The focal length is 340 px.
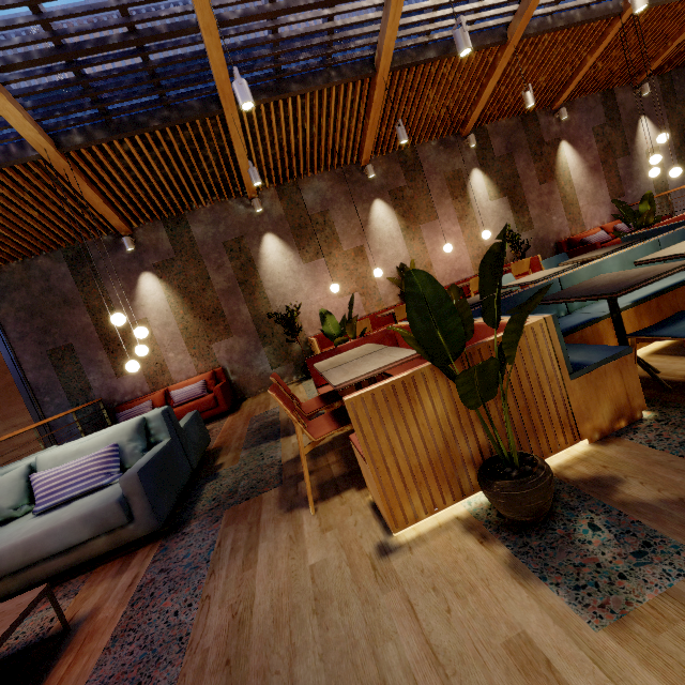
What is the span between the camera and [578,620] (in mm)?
1141

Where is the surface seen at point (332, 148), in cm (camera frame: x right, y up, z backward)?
(-22, 424, -747)

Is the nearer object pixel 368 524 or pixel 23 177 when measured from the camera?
pixel 368 524

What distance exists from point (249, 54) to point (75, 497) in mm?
6000

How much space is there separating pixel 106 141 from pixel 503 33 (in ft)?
23.4

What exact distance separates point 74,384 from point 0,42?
18.1 ft

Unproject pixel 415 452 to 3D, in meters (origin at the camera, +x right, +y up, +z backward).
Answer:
(0.38, -0.57, -1.79)

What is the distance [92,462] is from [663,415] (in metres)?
4.20

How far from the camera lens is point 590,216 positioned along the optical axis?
919cm

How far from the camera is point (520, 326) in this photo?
1311 mm

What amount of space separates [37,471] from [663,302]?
5.72 metres

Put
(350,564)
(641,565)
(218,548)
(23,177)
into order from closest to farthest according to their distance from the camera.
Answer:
(641,565), (350,564), (218,548), (23,177)

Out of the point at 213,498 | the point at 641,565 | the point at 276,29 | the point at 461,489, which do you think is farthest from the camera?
the point at 276,29

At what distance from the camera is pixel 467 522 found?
5.70ft

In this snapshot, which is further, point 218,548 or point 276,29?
point 276,29

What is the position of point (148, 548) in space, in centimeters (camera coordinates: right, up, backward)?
(-150, -159, -264)

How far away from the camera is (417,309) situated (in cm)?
150

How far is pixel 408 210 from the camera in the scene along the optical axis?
821 centimetres

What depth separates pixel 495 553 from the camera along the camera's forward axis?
59.1 inches

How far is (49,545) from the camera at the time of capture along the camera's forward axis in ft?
8.08

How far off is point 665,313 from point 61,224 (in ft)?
29.1

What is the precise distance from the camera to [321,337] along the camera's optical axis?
7816 mm
